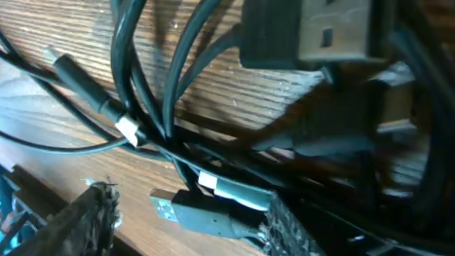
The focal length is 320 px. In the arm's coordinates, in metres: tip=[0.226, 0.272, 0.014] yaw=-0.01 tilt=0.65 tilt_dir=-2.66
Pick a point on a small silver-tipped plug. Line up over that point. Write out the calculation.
Small silver-tipped plug: pixel (201, 213)
Spot straight below the gripper: (225, 160)
Offset right in the picture ≈ -0.006 m
Offset up in the picture ≈ -0.032 m
Picture right, in the arm's axes = (cos(yaw), sin(yaw)) = (cos(-0.01), sin(-0.01)) = (1.000, -0.010)
Picture up, in the arm's axes = (-sin(yaw), cos(yaw)) = (0.010, 1.000)
Move = offset right × picture right + offset up × picture up = -0.006 × (1.000, -0.010) + (-0.032) × (0.010, 1.000) = (-0.006, -0.032) m
New position = tip + move = (0.226, 0.272) + (-0.006, -0.032) = (0.220, 0.240) m
Length of the move = √((-0.006)² + (-0.032)²) = 0.033 m
Lined up to begin with (within 0.02 m)? 0.033 ≥ 0.02, so no
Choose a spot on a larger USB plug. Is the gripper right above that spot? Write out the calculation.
Larger USB plug: pixel (326, 7)
Spot straight below the gripper: (225, 160)
Offset right in the picture ≈ 0.017 m
Offset up in the picture ≈ 0.063 m
Picture right, in the arm's axes = (cos(yaw), sin(yaw)) = (cos(-0.01), sin(-0.01)) = (1.000, -0.010)
Picture up, in the arm's axes = (-sin(yaw), cos(yaw)) = (0.010, 1.000)
Move = offset right × picture right + offset up × picture up = 0.017 × (1.000, -0.010) + 0.063 × (0.010, 1.000) = (0.018, 0.063) m
New position = tip + move = (0.226, 0.272) + (0.018, 0.063) = (0.244, 0.335) m
Length of the move = √(0.018² + 0.063²) = 0.066 m
Lined up (within 0.02 m)? 0.066 ≥ 0.02, so no
